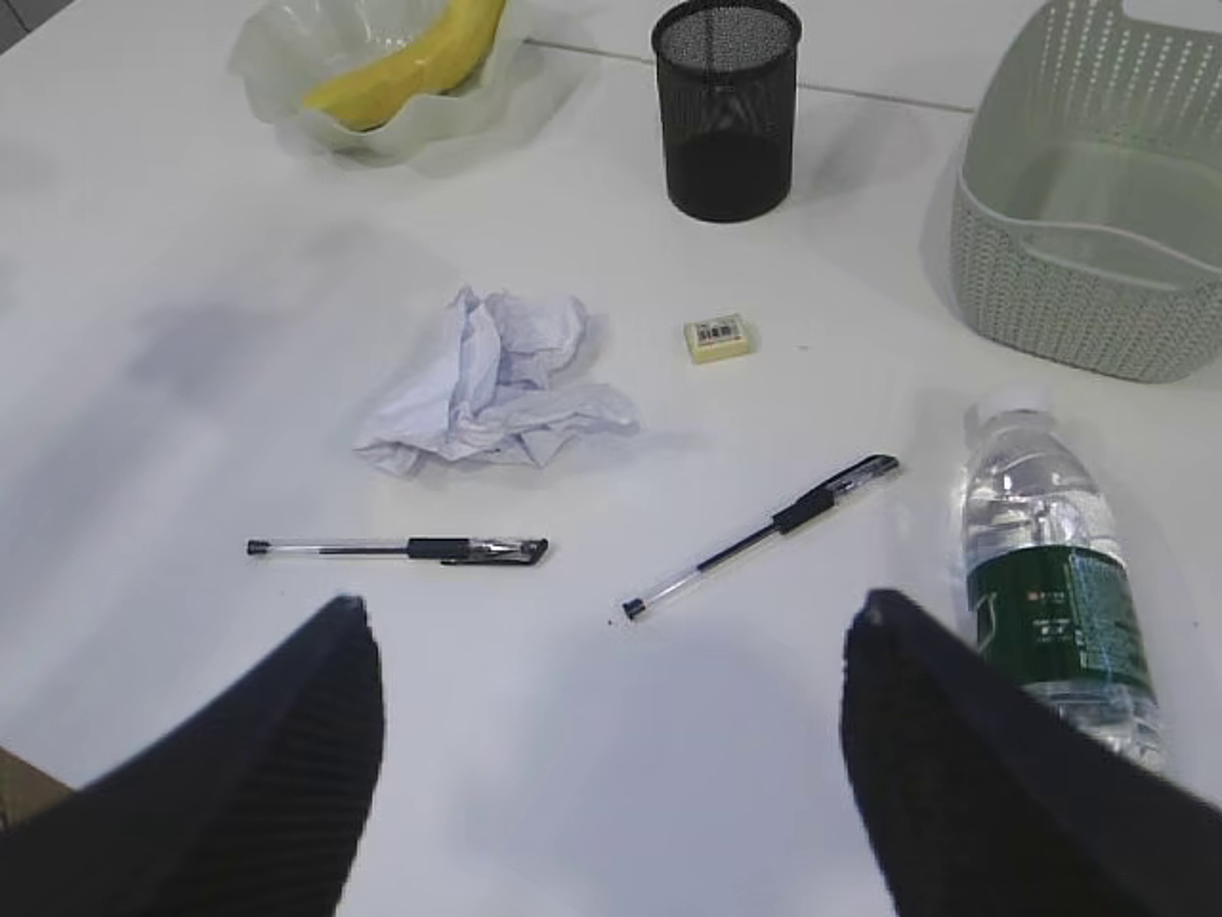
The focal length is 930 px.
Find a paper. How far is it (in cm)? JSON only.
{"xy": [482, 402], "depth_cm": 45.1}
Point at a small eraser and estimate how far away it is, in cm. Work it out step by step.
Location: (715, 339)
Edges: (689, 344), (745, 333)
Size in the image = √((745 - 689)² + (344 - 333)²) = 57 px
Real size ≈ 3.1 cm
Distance from the camera = focal length × real size / size in the image = 930 × 3.1 / 57 = 50.6 cm
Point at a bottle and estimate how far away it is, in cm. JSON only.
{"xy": [1051, 597], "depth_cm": 35.1}
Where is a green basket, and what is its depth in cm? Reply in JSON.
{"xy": [1089, 195], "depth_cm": 55.5}
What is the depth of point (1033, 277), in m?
0.442
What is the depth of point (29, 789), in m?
0.414
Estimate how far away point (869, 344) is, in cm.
51.0
